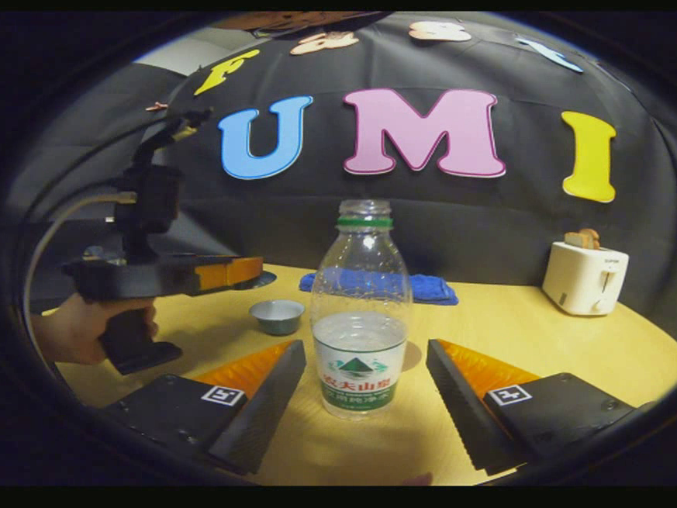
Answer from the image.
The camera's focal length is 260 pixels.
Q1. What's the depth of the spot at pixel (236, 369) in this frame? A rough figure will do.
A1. roughly 105mm

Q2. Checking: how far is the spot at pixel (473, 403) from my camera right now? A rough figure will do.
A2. roughly 69mm

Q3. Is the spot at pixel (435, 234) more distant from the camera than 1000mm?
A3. no

